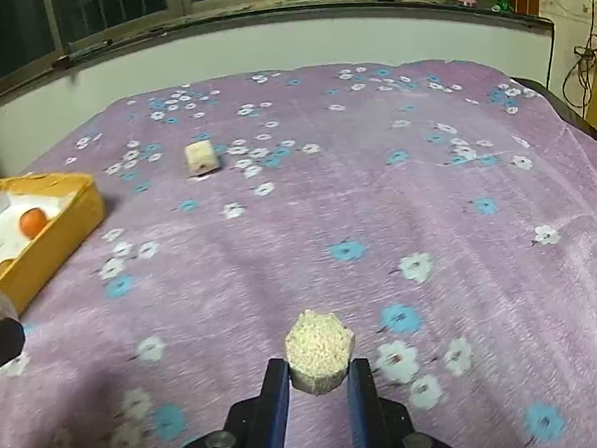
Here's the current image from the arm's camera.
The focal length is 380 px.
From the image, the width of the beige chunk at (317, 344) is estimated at 0.022 m.
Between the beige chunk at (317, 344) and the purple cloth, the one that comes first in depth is the beige chunk.
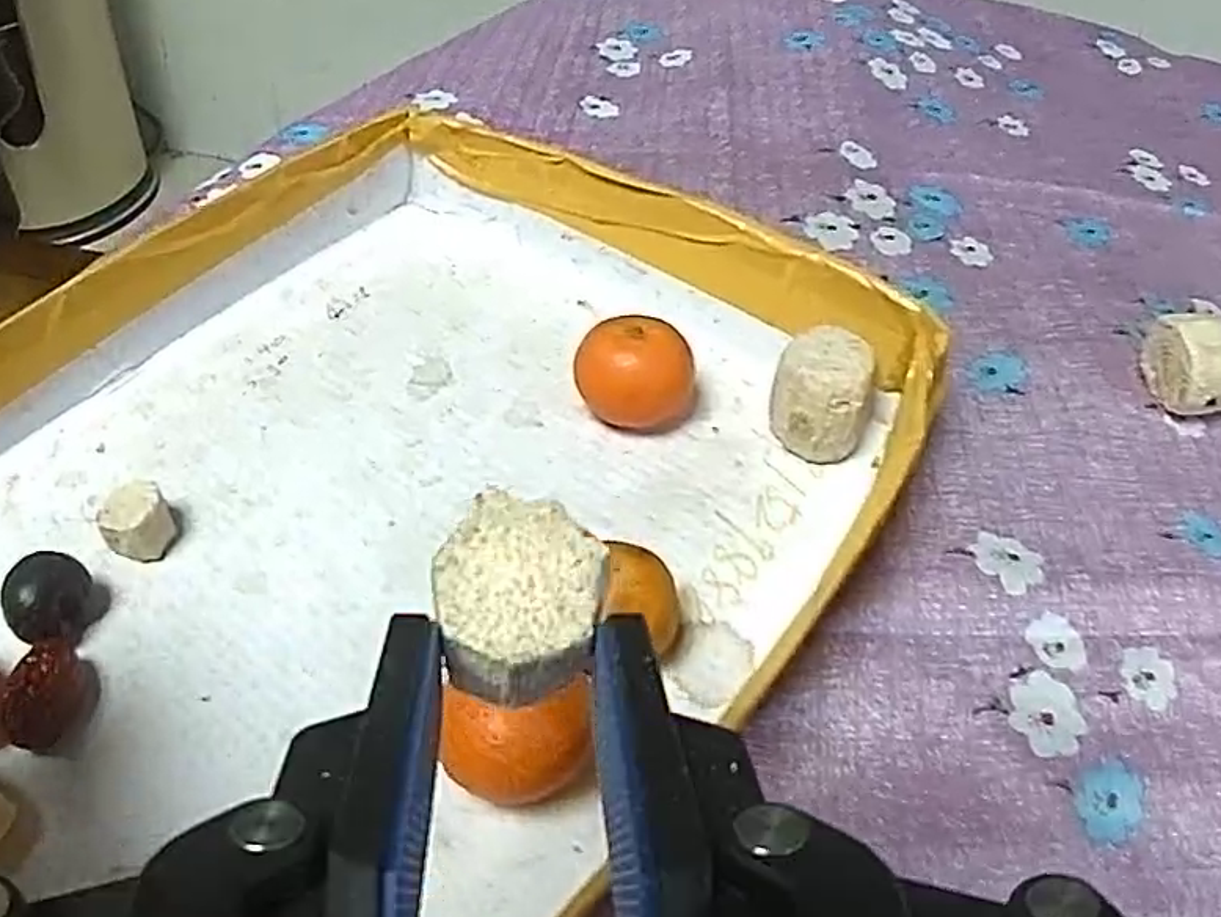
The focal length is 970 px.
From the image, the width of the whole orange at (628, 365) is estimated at 0.034 m.
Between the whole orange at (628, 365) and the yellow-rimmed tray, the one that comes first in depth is the whole orange.
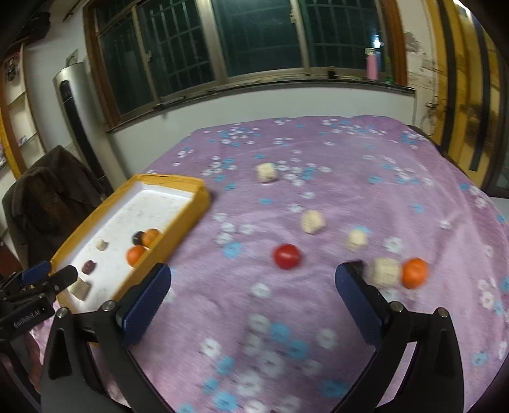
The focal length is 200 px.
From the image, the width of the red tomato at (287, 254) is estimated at 0.029 m.
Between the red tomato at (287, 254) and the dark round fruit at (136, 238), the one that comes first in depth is the red tomato.
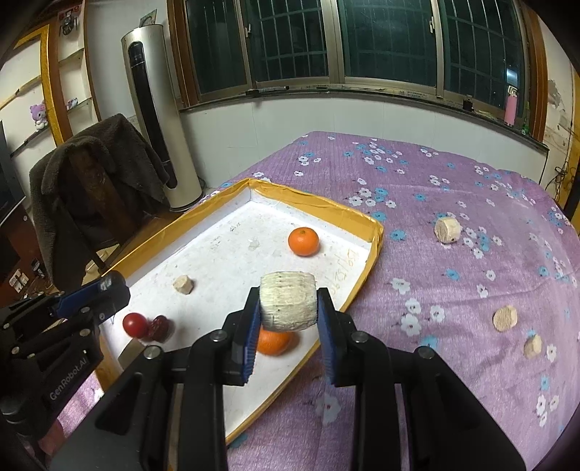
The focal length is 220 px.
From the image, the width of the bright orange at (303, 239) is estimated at 0.034 m.
